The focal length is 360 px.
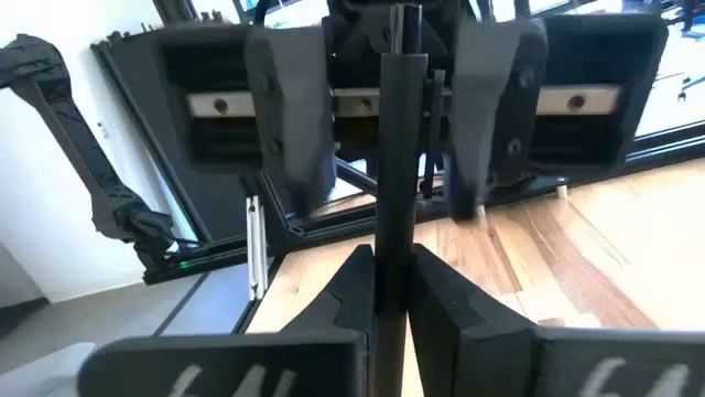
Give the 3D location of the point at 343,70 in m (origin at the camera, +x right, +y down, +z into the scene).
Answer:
(-0.005, -0.042, 0.118)

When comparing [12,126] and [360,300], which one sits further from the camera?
[12,126]

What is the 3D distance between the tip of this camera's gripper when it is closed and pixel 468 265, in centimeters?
31.5

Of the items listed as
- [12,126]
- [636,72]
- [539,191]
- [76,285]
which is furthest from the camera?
[76,285]

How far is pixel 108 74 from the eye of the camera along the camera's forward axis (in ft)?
8.59

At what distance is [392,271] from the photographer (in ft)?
0.31

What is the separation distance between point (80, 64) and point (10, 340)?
2.09 meters

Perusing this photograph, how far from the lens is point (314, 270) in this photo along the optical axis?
1.625 ft

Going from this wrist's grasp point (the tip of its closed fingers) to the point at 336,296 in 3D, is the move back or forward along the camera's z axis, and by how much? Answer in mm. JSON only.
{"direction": "back", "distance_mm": 37}

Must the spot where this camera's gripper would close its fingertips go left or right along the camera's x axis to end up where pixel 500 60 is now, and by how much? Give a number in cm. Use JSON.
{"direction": "right", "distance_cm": 2.2}

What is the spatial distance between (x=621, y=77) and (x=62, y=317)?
11.908 ft

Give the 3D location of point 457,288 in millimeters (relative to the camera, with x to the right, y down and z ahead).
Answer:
(21, 19, 76)

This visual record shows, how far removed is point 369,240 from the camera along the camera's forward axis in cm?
52.2

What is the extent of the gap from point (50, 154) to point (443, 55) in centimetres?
321.5

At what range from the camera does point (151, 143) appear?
275.2 cm

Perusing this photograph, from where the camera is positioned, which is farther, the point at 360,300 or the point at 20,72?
the point at 20,72

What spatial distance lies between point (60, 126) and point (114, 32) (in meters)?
2.94

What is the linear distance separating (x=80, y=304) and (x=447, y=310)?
3.59 meters

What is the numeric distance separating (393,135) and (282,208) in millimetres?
486

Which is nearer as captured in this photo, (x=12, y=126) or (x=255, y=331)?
(x=255, y=331)

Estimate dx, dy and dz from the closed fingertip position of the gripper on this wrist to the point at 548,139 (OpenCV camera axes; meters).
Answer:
(0.051, -0.038, 0.007)

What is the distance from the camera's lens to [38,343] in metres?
2.43

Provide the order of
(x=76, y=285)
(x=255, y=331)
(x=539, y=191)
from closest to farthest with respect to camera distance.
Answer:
(x=255, y=331), (x=539, y=191), (x=76, y=285)

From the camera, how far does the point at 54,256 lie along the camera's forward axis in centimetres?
283.3

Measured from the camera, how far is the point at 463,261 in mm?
409

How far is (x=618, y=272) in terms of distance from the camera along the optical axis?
12.66 inches

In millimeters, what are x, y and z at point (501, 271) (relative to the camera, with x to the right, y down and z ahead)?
(149, 76, 373)
